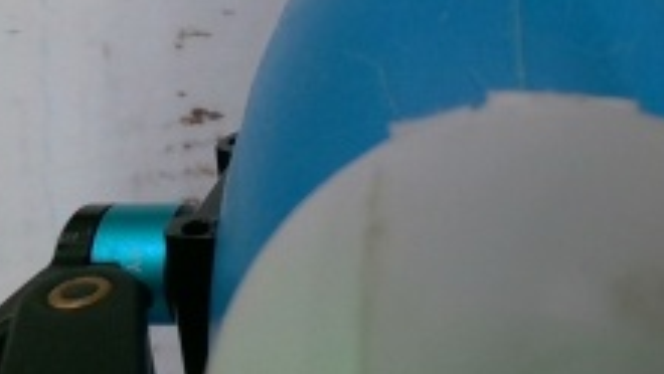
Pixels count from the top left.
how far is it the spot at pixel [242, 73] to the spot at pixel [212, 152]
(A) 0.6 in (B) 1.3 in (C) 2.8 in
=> B
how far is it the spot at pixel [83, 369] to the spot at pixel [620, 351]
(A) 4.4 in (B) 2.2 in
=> B
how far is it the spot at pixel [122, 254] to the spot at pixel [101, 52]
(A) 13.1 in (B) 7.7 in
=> B
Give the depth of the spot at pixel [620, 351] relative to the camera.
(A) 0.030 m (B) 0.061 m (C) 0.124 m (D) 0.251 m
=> B
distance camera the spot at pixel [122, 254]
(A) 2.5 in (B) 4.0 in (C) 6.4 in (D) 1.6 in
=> B
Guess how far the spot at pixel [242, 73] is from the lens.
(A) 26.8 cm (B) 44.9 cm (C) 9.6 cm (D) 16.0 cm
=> A
